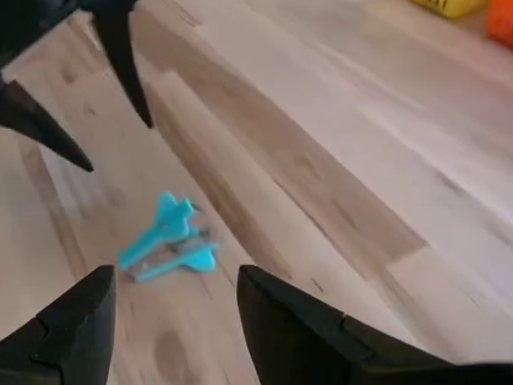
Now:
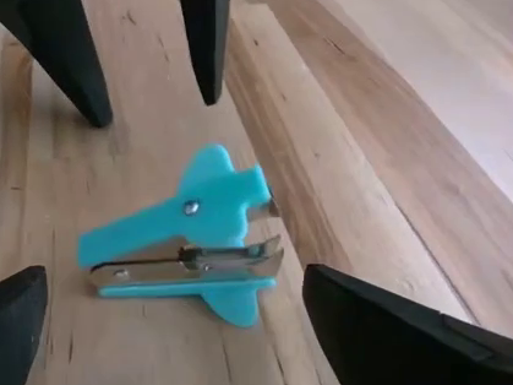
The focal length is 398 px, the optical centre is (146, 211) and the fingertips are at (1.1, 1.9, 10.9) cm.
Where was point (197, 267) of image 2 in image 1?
[178, 251]
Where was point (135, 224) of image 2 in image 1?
[144, 241]
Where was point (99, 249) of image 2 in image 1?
[132, 258]
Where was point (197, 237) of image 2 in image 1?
[171, 237]
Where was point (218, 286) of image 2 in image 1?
[191, 256]
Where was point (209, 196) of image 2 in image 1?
[169, 218]
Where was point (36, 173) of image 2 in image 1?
[79, 234]
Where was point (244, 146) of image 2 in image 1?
[184, 174]
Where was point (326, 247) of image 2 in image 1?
[242, 218]
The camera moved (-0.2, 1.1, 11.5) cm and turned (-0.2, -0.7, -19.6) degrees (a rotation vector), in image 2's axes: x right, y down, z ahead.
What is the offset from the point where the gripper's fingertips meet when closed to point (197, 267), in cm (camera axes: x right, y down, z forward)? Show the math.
Same point in image 1: (178, 251)
Lens distortion: small
Corrected for the turn = (178, 251) rotated by (0.2, 0.7, 19.6) degrees = (168, 259)
Shift in x = 168 - 197 = -29 px
Pixels from centre = 168 - 146 = 22 px
Depth = (focal length * move right - pixels from centre * move ahead) / shift = (398 * (-0.2) - 22 * 11.5) / (-29) = (-79.6 - 253) / (-29) = -332.6 / (-29) = 11.5 cm
Right of the camera = (x - centre x) * depth / focal length = (197 - 146) * 11.5 / 398 = 1.5 cm
Down from the camera = (y - centre y) * depth / focal length = (267 - 211) * 11.5 / 398 = 1.6 cm
From the fingertips = (right, down, depth) - fingertips = (1.5, 1.6, 11.5) - (1.1, 1.9, 10.9) = (0.4, -0.3, 0.6) cm
If I closed now, would that point be between the fingertips? maybe
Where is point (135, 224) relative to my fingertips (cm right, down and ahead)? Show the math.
Same point in image 1: (144, 241)
Lens distortion: small, but the shift is too small to rely on once the turn is undone
Estimated depth ~ 10.0 cm
Right of the camera = (x - centre x) * depth / focal length = (135 - 146) * 10.0 / 398 = -0.3 cm
Down from the camera = (y - centre y) * depth / focal length = (224 - 211) * 10.0 / 398 = 0.3 cm
From the fingertips = (right, down, depth) - fingertips = (-0.3, 0.3, 10.0) - (1.1, 1.9, 10.9) = (-1.4, -1.6, -0.9) cm
If I closed now, would that point be between the fingertips? maybe
